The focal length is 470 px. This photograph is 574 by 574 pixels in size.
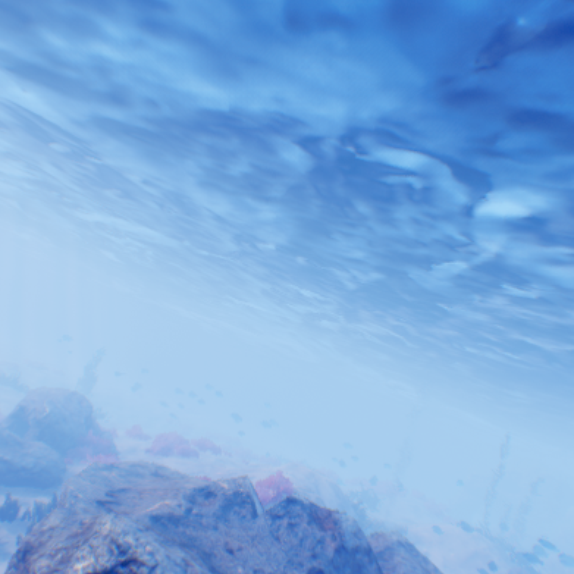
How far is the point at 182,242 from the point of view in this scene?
30052mm

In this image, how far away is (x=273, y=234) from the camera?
21.9 meters

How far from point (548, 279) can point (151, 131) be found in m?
14.4

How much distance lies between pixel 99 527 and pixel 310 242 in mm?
16440

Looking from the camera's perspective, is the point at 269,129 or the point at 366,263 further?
the point at 366,263

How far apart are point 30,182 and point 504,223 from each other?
2847 centimetres

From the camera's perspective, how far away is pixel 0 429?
51.0 ft

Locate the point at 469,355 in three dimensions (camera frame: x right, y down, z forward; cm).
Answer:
(1147, 444, 3005)

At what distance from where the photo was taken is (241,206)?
66.0 feet

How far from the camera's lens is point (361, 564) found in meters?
8.33

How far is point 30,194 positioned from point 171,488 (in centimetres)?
3099

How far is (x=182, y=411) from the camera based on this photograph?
57.4m

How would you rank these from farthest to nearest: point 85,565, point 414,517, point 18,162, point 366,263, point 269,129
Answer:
point 414,517 > point 18,162 > point 366,263 > point 269,129 > point 85,565

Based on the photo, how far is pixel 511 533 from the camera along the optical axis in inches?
1479

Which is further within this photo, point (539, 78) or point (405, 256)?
point (405, 256)

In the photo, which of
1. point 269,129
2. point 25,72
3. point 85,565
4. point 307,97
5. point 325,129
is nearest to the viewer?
point 85,565

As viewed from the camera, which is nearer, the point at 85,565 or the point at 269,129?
the point at 85,565

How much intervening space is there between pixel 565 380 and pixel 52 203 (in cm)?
3516

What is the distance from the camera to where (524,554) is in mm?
18540

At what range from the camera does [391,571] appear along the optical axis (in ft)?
30.0

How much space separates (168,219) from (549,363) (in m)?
21.9

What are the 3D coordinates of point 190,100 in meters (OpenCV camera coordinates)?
(-2.82, -5.33, 13.73)

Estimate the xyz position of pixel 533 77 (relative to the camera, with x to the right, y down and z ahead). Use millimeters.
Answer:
(4387, -3724, 8797)
